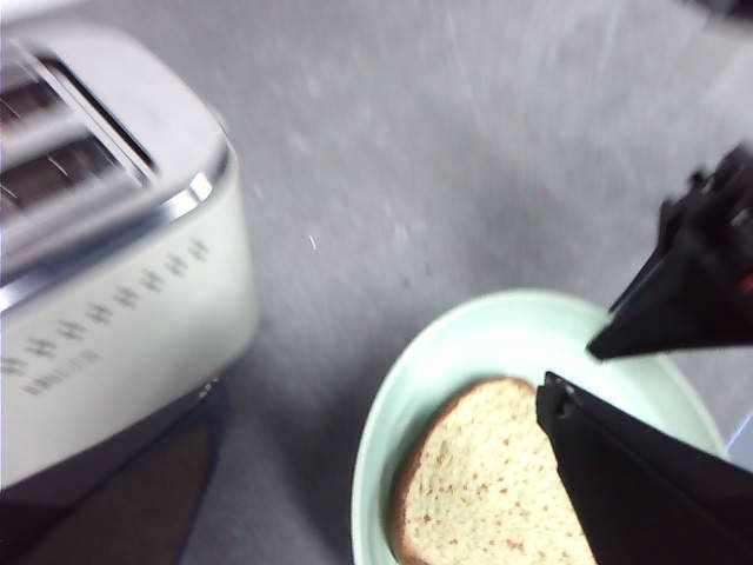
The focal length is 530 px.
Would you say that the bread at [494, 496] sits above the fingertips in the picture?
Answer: No.
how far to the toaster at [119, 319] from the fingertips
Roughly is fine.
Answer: About 7 in.
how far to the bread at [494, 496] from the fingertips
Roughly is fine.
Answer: About 6 in.
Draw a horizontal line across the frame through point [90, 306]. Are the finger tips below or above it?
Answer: Below.
